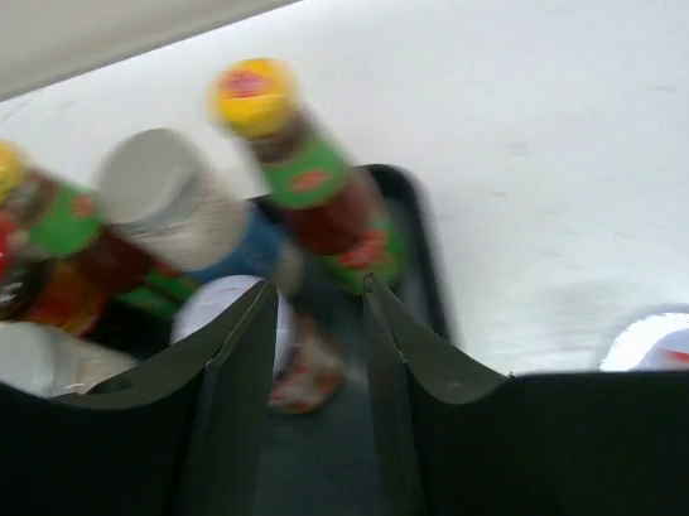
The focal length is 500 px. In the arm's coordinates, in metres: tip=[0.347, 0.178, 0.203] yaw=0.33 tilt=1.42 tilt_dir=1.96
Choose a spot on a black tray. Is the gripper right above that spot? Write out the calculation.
Black tray: pixel (317, 480)
Going straight down, the gripper lands at: (432, 404)
Error right in the image ≈ -0.073 m
Error up in the image ≈ -0.038 m
Image right, in the arm's axes = (cos(yaw), sin(yaw)) = (cos(0.33), sin(0.33)) = (0.946, 0.324)
Image up, in the arm's axes = (-sin(yaw), cos(yaw)) = (-0.324, 0.946)
Move = error right × image right + error up × image up = -0.073 × (0.946, 0.324) + (-0.038) × (-0.324, 0.946) = (-0.057, -0.060) m
New position = tip + move = (0.347, 0.178) + (-0.057, -0.060) = (0.290, 0.118) m
Distance to move = √((-0.057)² + (-0.060)²) = 0.083 m
Lined up (within 0.02 m)? 0.083 ≥ 0.02, so no
